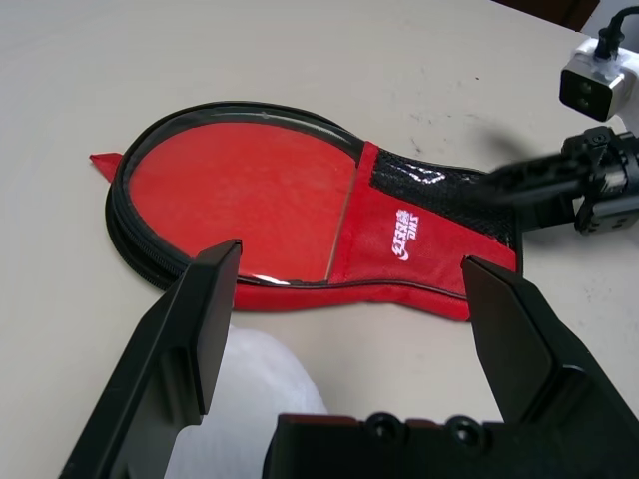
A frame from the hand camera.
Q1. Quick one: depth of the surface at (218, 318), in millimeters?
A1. 100 millimeters

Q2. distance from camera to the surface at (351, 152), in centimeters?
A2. 30.6 centimeters

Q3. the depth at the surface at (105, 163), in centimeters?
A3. 26.5 centimeters

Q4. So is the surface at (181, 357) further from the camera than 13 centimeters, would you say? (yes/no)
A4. no

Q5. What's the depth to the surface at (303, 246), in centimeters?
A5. 24.5 centimeters

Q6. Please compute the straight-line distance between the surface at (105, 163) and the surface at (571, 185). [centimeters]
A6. 30.5 centimeters

